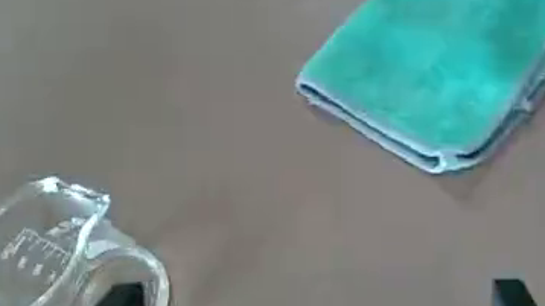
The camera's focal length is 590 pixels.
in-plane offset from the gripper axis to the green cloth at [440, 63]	right 5 cm / up 4 cm
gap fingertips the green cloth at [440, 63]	17 cm
